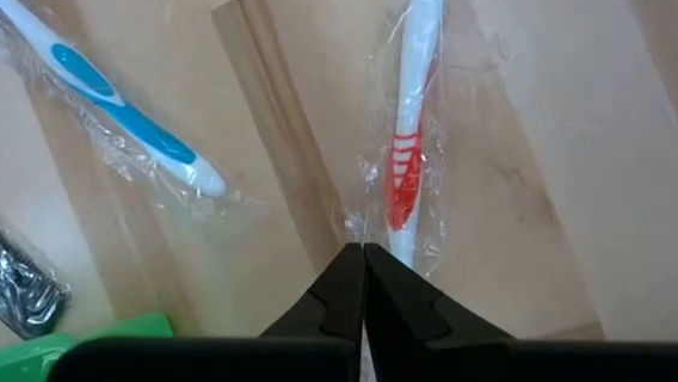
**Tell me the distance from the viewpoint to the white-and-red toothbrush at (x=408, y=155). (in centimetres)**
roughly 13.7 centimetres

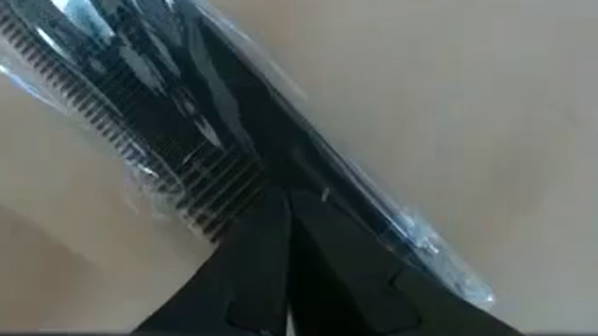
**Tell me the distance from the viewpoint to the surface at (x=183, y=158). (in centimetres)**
roughly 10.1 centimetres

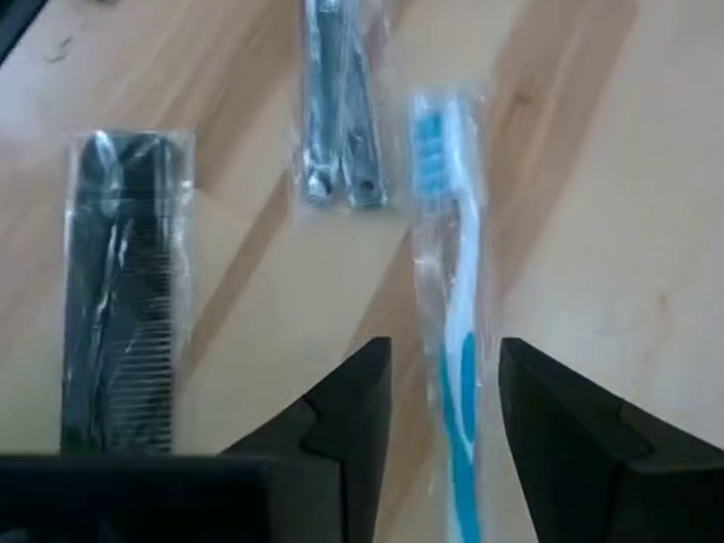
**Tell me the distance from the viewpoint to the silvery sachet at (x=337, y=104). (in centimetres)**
roughly 16.1 centimetres

